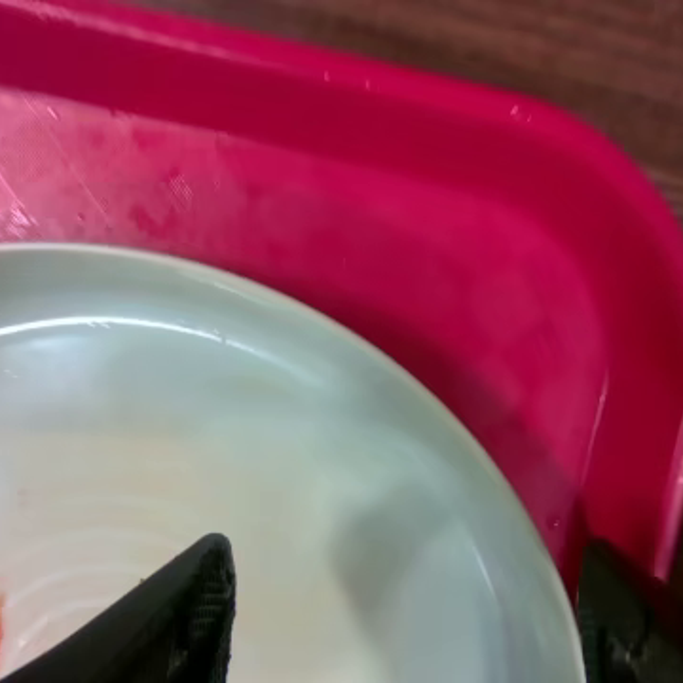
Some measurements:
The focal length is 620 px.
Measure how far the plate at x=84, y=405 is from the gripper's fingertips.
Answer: approximately 7.1 centimeters
